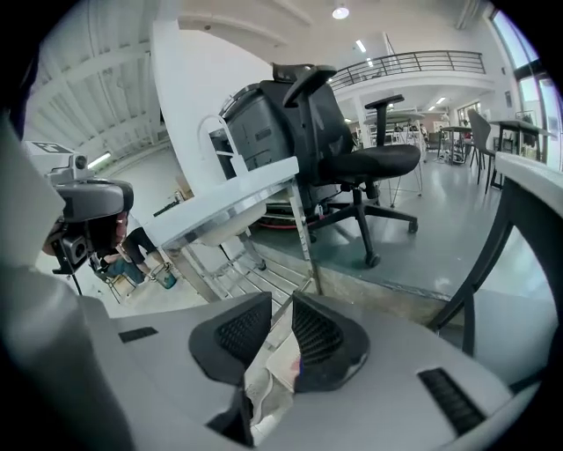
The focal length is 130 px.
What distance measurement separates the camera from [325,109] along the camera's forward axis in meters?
0.626

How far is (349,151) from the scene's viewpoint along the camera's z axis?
779 mm

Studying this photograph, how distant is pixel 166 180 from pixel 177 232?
13.762ft

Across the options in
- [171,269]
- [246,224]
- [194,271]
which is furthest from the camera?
[171,269]

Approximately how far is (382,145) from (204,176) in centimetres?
115.2

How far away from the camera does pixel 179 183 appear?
58.54 inches

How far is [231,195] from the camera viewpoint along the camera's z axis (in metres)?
0.298

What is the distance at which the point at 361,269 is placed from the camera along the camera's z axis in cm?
51.9

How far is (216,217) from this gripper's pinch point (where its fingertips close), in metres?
0.250

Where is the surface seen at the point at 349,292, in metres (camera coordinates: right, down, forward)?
(0.334, 0.313, 0.584)

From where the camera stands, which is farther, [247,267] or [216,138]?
[216,138]

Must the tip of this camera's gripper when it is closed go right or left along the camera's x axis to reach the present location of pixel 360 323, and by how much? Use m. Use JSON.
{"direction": "right", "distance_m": 0.048}

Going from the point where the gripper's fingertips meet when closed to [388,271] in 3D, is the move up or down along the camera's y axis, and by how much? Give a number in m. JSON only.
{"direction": "down", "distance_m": 0.122}

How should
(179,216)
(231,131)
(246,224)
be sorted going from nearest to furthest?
(179,216)
(246,224)
(231,131)

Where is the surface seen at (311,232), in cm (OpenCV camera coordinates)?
(18.1, 2.0, 80.4)

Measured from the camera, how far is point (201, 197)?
9.87 inches

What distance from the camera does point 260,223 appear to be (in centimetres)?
114.2

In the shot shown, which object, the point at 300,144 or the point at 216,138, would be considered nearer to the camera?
the point at 300,144

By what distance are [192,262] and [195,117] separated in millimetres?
1161

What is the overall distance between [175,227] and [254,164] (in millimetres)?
822

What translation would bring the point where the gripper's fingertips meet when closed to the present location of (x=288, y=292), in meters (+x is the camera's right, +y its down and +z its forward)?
(0.038, 0.289, 0.577)

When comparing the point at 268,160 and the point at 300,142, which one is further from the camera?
the point at 268,160

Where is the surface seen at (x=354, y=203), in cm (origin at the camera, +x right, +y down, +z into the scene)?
(41.0, -15.1, 69.1)

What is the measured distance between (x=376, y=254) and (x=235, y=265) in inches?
37.15

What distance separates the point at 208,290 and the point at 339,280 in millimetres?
557

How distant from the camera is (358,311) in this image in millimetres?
67

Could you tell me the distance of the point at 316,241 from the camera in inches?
31.30
